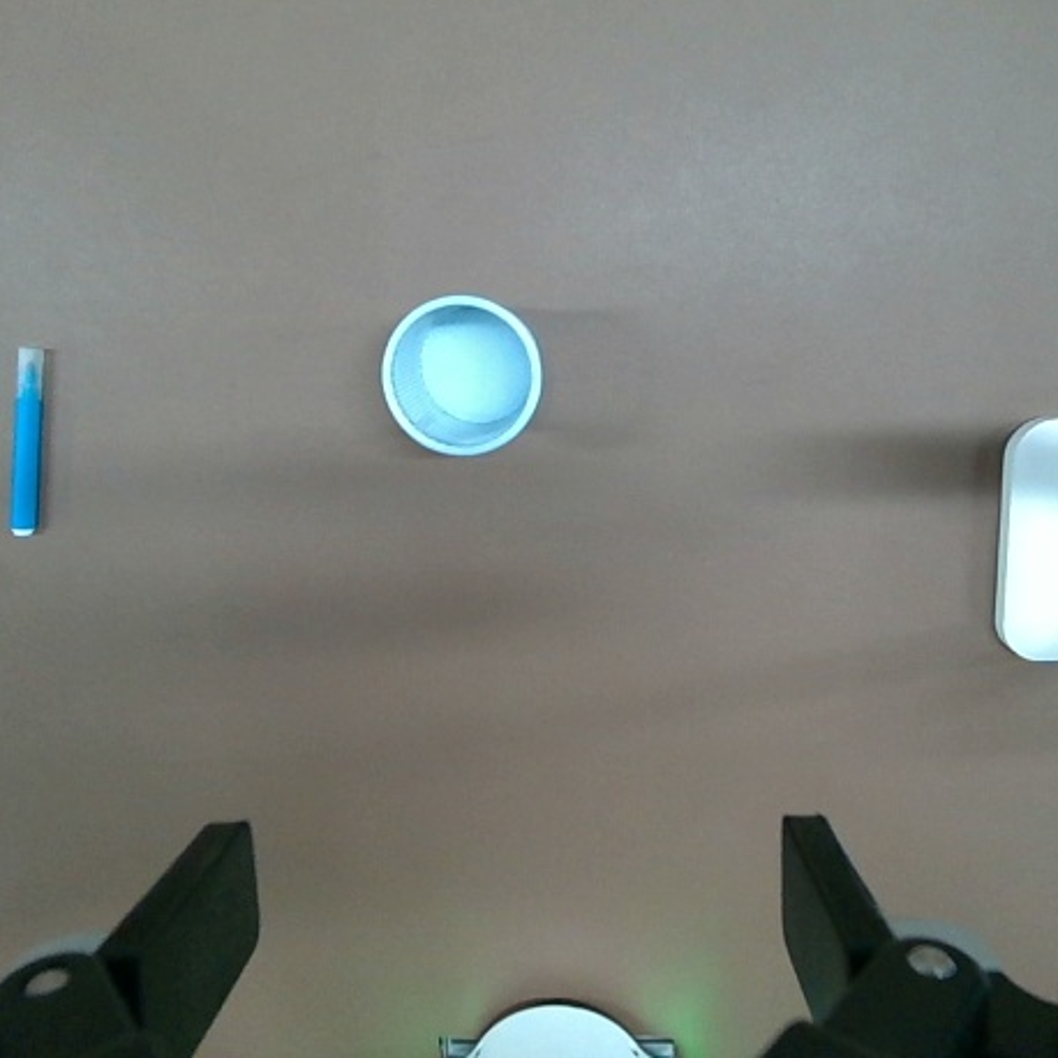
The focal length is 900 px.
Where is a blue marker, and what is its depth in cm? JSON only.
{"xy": [31, 440], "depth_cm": 61.0}
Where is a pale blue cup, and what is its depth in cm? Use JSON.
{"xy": [460, 375], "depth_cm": 59.6}
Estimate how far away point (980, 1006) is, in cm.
9.7
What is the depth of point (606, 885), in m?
0.681
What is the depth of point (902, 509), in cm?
61.2
